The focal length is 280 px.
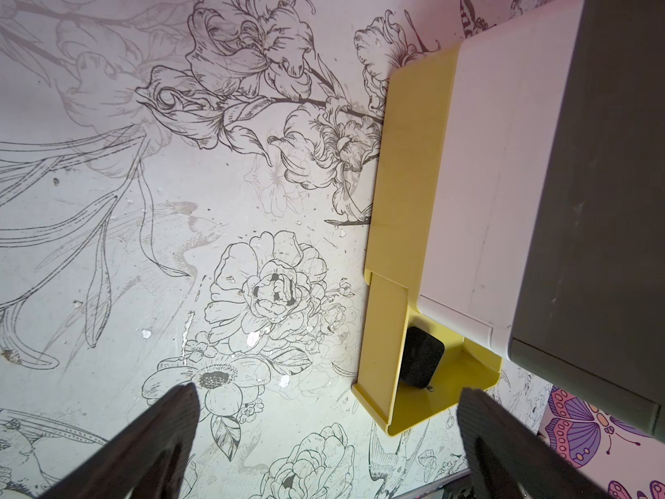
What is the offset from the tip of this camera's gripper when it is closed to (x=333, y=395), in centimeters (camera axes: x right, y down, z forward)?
(0.2, 9.9, 20.9)

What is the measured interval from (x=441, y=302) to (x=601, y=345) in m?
0.088

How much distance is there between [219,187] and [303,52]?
0.119m

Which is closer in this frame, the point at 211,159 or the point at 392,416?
the point at 211,159

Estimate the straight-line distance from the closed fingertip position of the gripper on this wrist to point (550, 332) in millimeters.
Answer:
128

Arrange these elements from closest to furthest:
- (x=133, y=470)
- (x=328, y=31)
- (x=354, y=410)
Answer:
(x=133, y=470) → (x=328, y=31) → (x=354, y=410)

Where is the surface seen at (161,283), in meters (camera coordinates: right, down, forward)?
(-0.122, 0.022, 0.199)

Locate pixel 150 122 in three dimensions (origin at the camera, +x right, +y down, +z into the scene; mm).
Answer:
(-117, -77, 177)

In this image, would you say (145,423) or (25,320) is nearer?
(145,423)

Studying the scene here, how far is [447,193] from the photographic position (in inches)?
8.06

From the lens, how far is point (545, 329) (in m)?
0.151

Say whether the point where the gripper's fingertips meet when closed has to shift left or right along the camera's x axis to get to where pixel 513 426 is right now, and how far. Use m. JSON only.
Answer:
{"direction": "right", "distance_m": 0.051}

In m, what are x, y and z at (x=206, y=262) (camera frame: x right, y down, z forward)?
(-0.096, 0.009, 0.211)

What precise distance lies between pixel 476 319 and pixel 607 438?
0.733 meters

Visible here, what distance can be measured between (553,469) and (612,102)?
151 mm

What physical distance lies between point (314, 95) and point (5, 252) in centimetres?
22.0

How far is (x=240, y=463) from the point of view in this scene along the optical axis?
0.864ft

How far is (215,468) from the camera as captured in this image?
0.822 ft

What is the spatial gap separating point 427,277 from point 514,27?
15.9 centimetres

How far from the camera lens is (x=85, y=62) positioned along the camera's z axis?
0.156m

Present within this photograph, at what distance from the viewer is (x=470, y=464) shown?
9.5 centimetres

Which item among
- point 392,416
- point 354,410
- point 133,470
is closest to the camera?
point 133,470

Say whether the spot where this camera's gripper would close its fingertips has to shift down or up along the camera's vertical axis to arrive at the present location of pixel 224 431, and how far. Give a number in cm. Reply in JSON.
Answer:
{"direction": "down", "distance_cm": 10.1}

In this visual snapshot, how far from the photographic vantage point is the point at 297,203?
0.239m

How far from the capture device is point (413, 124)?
0.765 ft

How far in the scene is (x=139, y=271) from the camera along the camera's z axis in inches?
7.51

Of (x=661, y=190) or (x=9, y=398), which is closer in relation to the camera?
(x=661, y=190)
